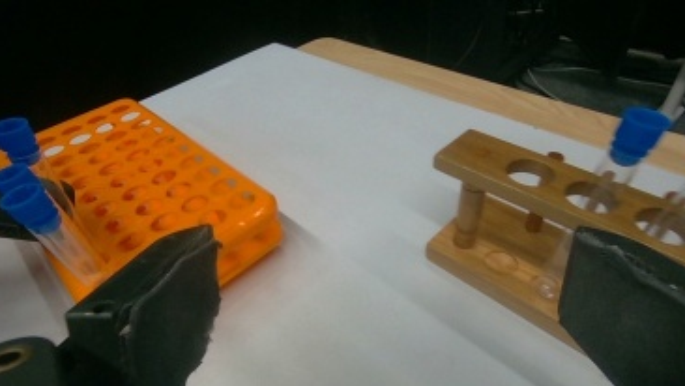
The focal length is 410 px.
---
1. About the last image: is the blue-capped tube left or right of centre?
Left
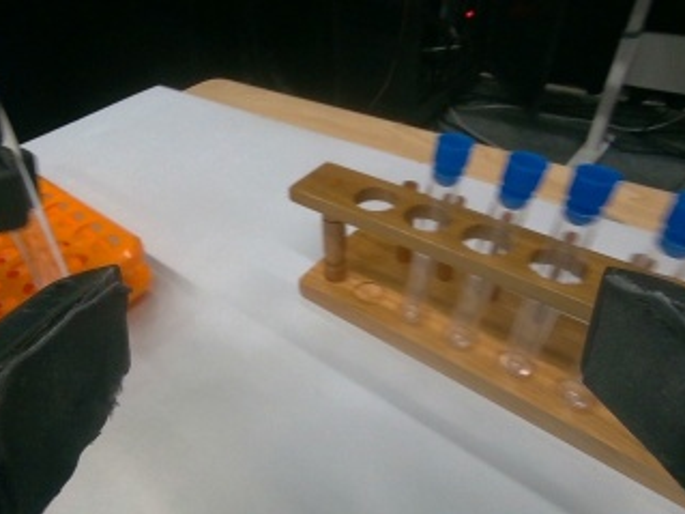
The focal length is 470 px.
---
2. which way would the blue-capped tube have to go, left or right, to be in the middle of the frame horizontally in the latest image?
Left
